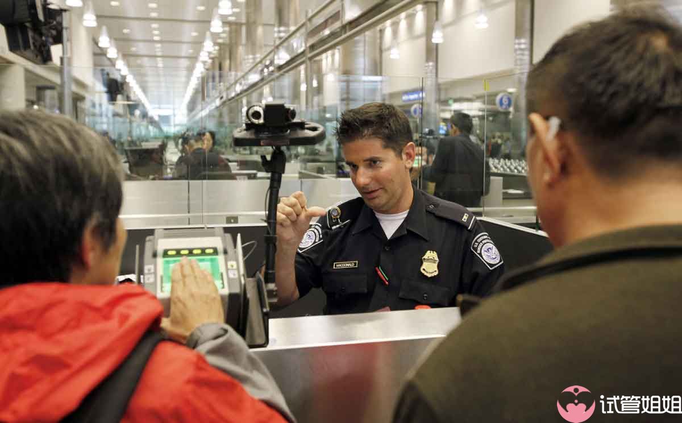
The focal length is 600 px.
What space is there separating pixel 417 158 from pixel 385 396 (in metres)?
4.65

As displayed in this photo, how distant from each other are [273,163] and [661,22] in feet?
3.01

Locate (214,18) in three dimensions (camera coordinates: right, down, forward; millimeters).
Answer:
(-2358, -3598, 11273)

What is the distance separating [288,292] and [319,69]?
12.2 metres

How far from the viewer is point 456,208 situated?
2086mm

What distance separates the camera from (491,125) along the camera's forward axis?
5379mm

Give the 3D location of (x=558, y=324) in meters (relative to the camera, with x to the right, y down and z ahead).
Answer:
(0.19, 0.10, 0.53)

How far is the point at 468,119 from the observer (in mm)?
5793

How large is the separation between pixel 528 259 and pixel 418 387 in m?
3.31

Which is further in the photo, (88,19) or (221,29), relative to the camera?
(221,29)

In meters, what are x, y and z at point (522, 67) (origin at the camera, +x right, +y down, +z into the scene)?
(2.63, -2.09, 8.80)

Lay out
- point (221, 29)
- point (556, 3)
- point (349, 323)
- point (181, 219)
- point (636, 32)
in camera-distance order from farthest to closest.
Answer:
1. point (221, 29)
2. point (556, 3)
3. point (181, 219)
4. point (349, 323)
5. point (636, 32)

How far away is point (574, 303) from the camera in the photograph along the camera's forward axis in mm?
535

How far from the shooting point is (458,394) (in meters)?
0.53

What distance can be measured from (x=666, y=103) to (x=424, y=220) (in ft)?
4.73

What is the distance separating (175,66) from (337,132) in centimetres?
2306

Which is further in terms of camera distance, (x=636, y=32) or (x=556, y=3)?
(x=556, y=3)

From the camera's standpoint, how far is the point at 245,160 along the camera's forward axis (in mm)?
5598

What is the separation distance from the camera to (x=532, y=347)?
528 mm

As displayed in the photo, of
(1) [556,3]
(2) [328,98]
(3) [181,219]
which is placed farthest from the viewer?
(1) [556,3]

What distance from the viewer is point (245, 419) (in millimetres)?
825

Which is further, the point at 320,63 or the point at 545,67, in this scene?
the point at 320,63

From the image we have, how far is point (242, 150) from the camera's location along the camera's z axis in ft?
18.1
